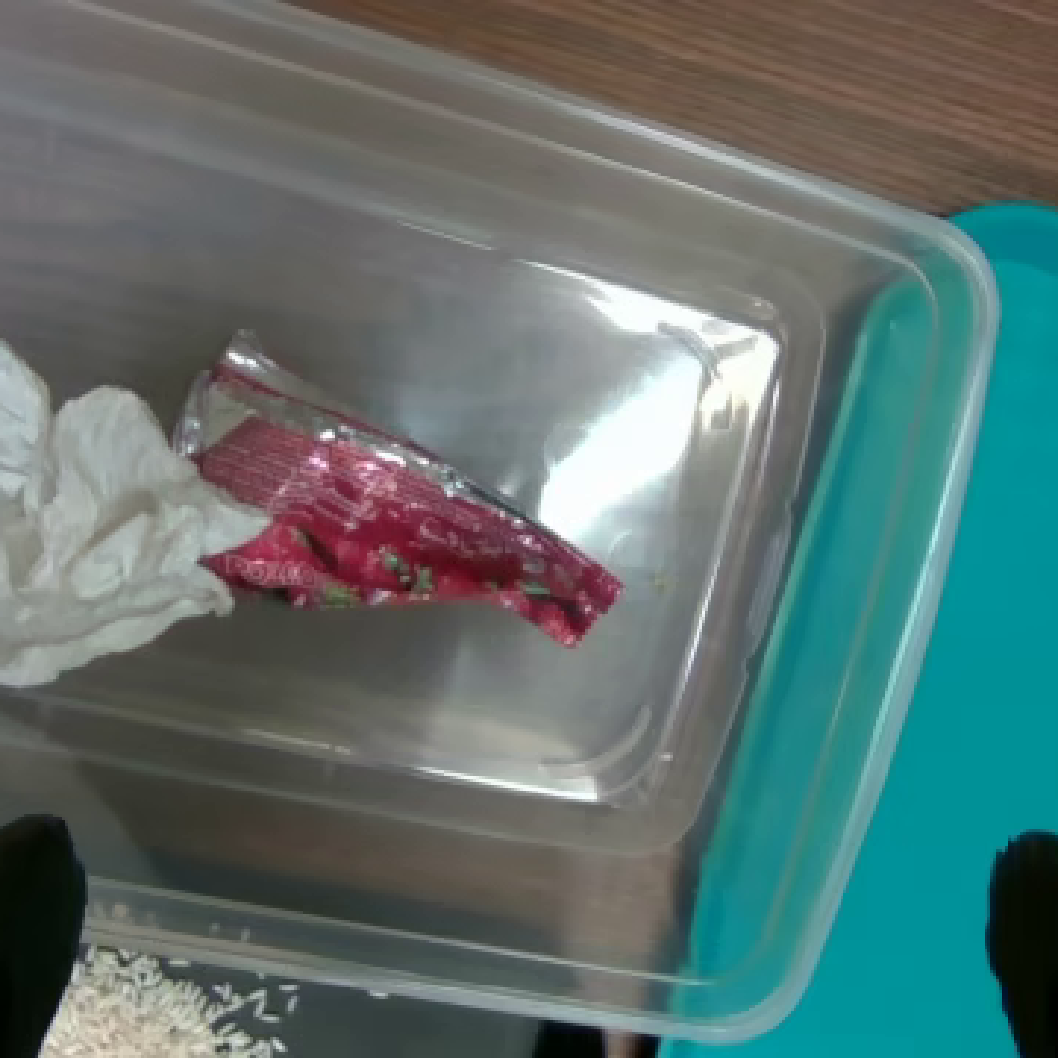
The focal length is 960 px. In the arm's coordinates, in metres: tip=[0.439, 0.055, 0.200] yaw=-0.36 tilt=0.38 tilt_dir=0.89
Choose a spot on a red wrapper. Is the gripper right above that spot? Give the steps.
Red wrapper: at (392, 533)
Going straight down, the gripper lands at: (458, 596)
Error right in the image ~ -0.018 m
Error up in the image ~ 0.018 m
Image right, in the arm's axes = (cos(yaw), sin(yaw)) = (cos(-0.36), sin(-0.36)) = (0.936, -0.352)
Image up, in the arm's axes = (-sin(yaw), cos(yaw)) = (0.352, 0.936)
Move = error right * image right + error up * image up = -0.018 * (0.936, -0.352) + 0.018 * (0.352, 0.936) = (-0.011, 0.023) m
Goal = tip + move = (0.439, 0.055) + (-0.011, 0.023) = (0.428, 0.078) m
Distance to move = sqrt((-0.011)**2 + 0.023**2) = 0.025 m
Lined up (within 0.02 m)? 0.025 >= 0.02, so no
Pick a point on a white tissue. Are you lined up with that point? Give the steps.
White tissue: at (77, 518)
Going straight down, the gripper lands at: (458, 596)
Error right in the image ~ -0.096 m
Error up in the image ~ 0.023 m
Image right, in the arm's axes = (cos(yaw), sin(yaw)) = (cos(-0.36), sin(-0.36)) = (0.936, -0.352)
Image up, in the arm's axes = (-sin(yaw), cos(yaw)) = (0.352, 0.936)
Move = error right * image right + error up * image up = -0.096 * (0.936, -0.352) + 0.023 * (0.352, 0.936) = (-0.082, 0.055) m
Goal = tip + move = (0.439, 0.055) + (-0.082, 0.055) = (0.357, 0.110) m
Distance to move = sqrt((-0.082)**2 + 0.055**2) = 0.099 m
Lined up (within 0.02 m)? 0.099 >= 0.02, so no
